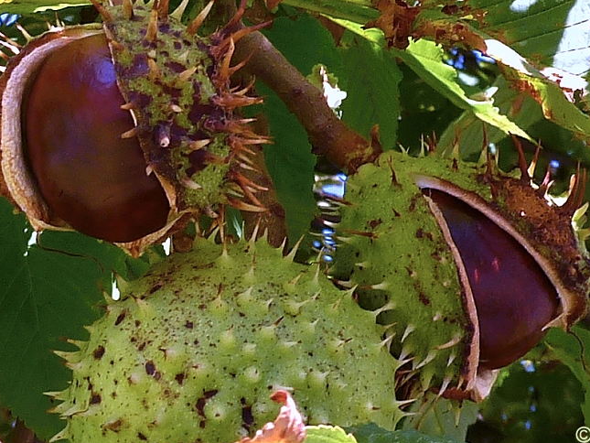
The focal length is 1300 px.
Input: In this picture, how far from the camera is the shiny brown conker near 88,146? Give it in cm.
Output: Approx. 21.0 centimeters
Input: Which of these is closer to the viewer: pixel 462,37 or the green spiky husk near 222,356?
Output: The green spiky husk near 222,356
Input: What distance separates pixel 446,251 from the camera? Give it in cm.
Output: Approx. 23.1 centimeters
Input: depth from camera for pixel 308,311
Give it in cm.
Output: Approx. 21.7 centimeters
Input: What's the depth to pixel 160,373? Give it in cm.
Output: Approx. 20.3 centimeters
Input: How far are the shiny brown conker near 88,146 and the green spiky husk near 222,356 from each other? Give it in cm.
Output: Approx. 4.0 centimeters
